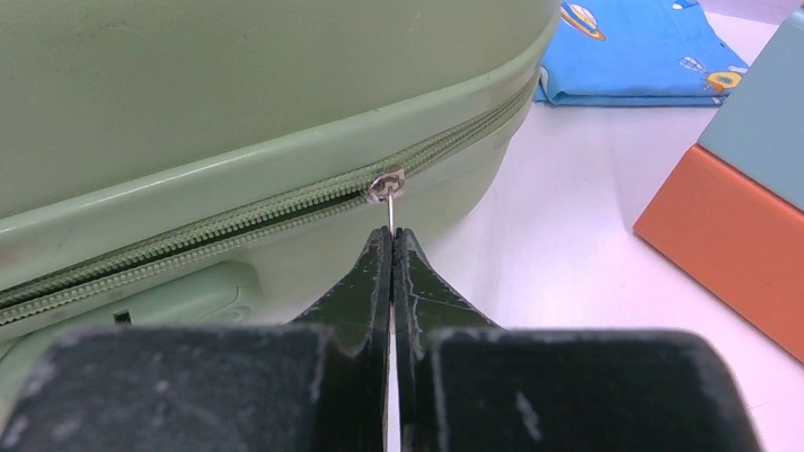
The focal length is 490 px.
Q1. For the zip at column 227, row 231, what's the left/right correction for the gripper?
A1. 1.9 inches left

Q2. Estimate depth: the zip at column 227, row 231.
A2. approximately 5.5 inches

